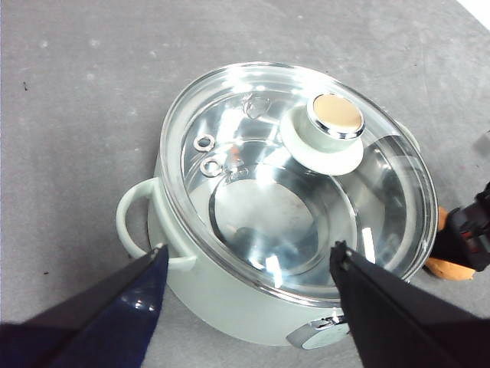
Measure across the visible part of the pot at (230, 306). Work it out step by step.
True size ≈ 26.6 cm
Opposite edges: (197, 316), (364, 97)
Size in the image = sqrt((364 - 197)^2 + (316 - 97)^2) = 275 px
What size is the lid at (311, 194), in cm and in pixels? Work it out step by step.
True size ≈ 23.3 cm
Opposite edges: (171, 106), (422, 263)
Size in the image = sqrt((422 - 171)^2 + (263 - 106)^2) = 296 px
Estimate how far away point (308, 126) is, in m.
0.248
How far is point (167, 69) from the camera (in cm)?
51.4
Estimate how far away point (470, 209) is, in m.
0.361
